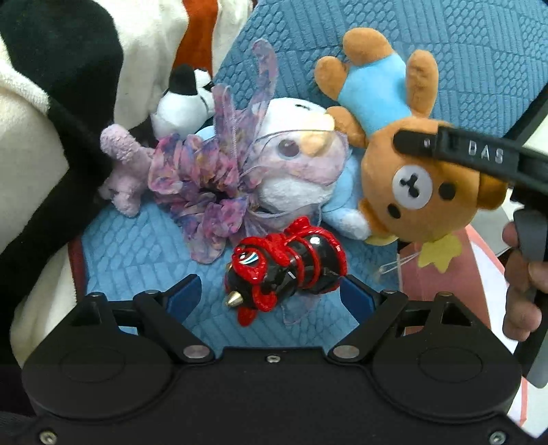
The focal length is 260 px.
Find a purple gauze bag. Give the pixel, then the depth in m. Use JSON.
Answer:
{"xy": [205, 178], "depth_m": 0.194}

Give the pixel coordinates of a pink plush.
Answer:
[123, 164]

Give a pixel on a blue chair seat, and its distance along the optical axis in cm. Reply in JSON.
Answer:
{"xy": [137, 250], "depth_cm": 19.2}

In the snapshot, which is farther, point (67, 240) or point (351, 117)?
point (351, 117)

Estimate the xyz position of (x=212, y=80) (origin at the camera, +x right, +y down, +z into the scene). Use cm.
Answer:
(-7.8, -17.9, 28.5)

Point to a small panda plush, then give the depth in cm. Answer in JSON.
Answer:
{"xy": [185, 99], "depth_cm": 21.5}

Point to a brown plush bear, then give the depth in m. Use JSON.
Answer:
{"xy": [407, 171], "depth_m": 0.184}

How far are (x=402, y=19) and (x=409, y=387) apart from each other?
32.0cm

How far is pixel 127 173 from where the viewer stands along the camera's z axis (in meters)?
0.177

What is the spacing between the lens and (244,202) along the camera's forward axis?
0.204 metres

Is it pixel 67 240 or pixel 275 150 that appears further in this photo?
pixel 275 150

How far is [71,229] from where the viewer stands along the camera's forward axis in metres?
0.155

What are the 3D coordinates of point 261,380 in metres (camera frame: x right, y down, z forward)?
(-0.003, 0.036, 0.053)

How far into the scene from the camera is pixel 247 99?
0.289m

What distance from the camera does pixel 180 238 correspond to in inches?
8.62

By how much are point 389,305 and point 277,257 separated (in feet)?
0.354

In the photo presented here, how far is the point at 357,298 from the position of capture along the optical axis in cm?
12.8

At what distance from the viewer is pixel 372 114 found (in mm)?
209

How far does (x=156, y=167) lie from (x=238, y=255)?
0.307ft

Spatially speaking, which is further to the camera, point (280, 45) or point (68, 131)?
point (280, 45)

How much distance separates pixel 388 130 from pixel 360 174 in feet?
0.224

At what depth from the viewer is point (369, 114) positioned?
0.212 meters
